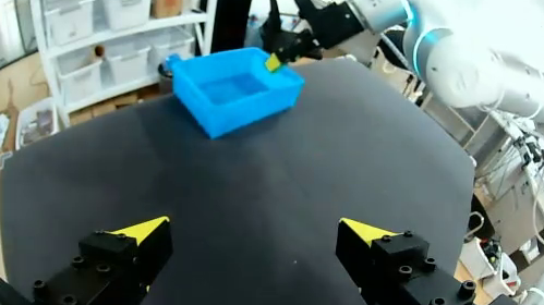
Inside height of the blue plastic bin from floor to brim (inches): 2.7 inches
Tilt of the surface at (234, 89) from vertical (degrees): 87 degrees
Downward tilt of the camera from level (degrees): 46 degrees
